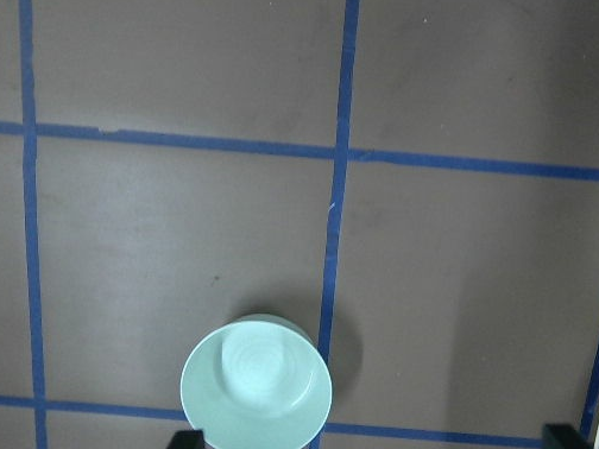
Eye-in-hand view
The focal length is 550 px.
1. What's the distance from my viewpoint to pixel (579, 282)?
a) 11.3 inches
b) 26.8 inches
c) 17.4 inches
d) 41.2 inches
c
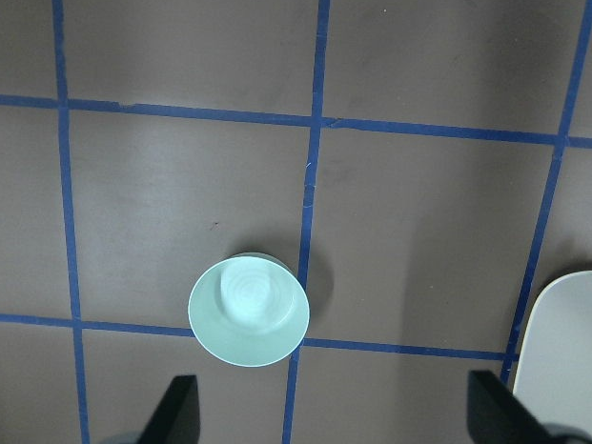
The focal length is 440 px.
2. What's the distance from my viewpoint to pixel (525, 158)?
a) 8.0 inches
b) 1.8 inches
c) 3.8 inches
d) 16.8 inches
d
